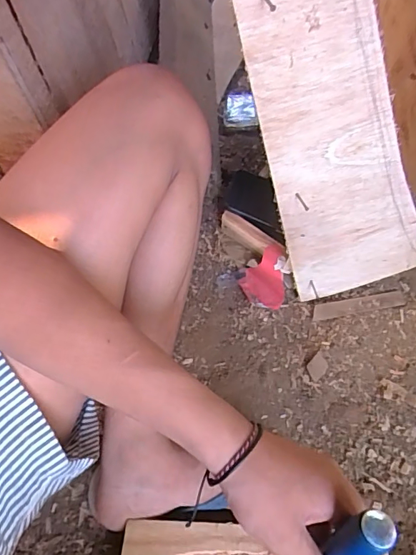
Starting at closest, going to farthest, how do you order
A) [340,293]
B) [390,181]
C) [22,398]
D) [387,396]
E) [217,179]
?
[22,398]
[390,181]
[387,396]
[340,293]
[217,179]

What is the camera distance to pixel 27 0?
1.566 feet

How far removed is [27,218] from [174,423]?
0.196 metres

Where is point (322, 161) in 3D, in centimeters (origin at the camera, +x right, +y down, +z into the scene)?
(12.3, -12.5, 48.5)

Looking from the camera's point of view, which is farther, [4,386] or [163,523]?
[163,523]

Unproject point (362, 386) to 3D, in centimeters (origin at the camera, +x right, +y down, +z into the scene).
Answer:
(20.2, 14.2, 58.1)

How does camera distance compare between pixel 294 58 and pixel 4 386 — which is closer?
pixel 4 386

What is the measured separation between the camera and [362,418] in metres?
0.557

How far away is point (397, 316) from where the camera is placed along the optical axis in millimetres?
631

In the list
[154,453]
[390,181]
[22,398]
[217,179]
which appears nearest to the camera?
[22,398]

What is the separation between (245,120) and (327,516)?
2.379 feet

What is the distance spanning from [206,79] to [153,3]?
0.186 metres

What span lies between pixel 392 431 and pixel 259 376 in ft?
0.581

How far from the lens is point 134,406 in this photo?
0.300 m

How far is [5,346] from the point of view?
1.010 ft

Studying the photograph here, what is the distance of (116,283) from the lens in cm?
39.6

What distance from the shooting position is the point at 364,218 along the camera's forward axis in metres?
0.552

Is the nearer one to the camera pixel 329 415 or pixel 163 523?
pixel 163 523

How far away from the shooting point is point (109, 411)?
17.37 inches

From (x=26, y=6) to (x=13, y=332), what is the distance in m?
0.373

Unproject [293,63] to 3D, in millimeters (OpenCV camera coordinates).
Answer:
(77, -192, 408)

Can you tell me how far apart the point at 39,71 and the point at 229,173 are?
32.2 centimetres

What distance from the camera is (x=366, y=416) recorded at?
1.834 ft
